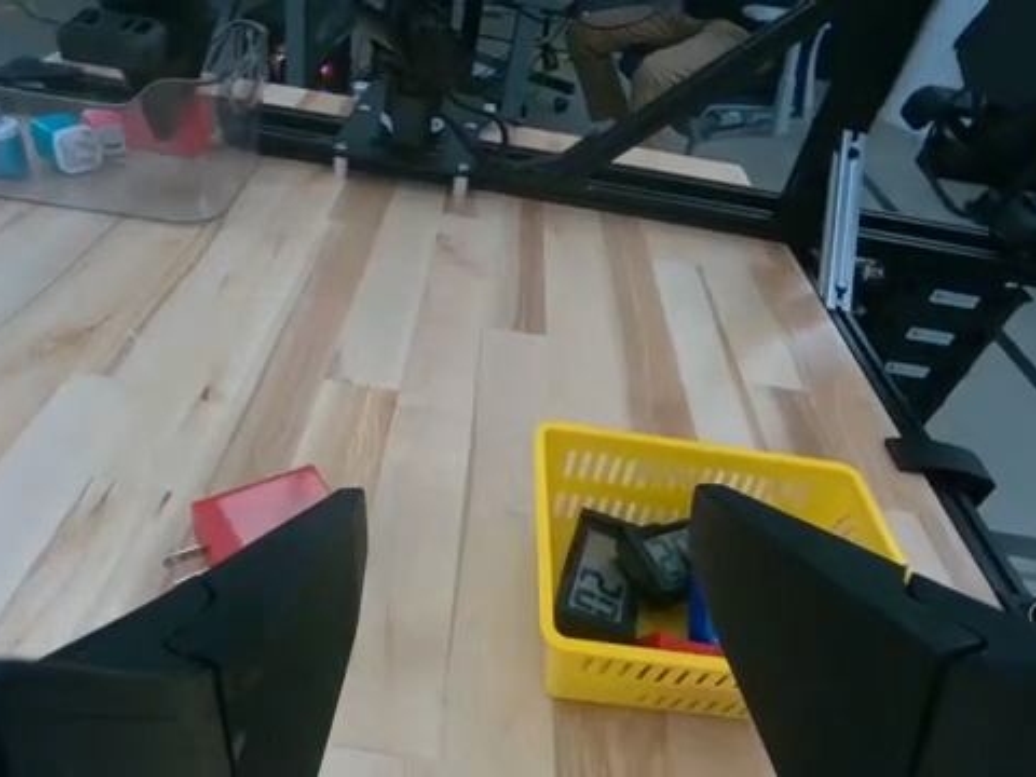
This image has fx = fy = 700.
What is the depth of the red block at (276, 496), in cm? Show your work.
Real span: about 5.7 cm
Opposite edges: (197, 537), (320, 475)
Span in the image = sqrt((320 - 197)^2 + (537 - 475)^2) = 138 px
Depth = focal length * real span / span in the image = 700 * 5.7 / 138 = 28.9 cm
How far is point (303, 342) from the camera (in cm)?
43.2
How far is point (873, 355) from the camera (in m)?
0.52
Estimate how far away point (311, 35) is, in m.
2.02
